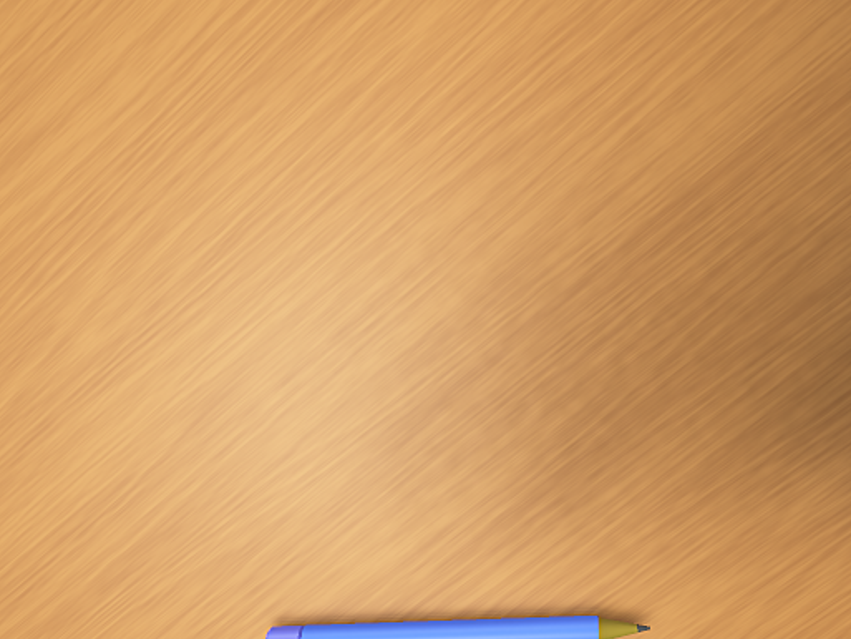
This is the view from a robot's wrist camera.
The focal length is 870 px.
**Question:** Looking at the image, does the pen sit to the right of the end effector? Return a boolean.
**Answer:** false

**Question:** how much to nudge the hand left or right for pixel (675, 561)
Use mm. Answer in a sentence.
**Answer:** The sideways correction needed to align the end effector with pixel (675, 561) is 45 mm right.

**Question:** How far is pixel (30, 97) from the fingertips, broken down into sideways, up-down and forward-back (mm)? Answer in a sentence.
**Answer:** To touch pixel (30, 97), the robot must shift its gripper 122 mm left, 135 mm up and 63 mm forward.

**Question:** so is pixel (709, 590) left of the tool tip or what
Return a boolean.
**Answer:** false

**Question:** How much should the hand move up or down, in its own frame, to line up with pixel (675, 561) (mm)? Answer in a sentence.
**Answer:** To bring the jaws onto pixel (675, 561) vertically in the wrist view, the gripper should travel 13 mm up.

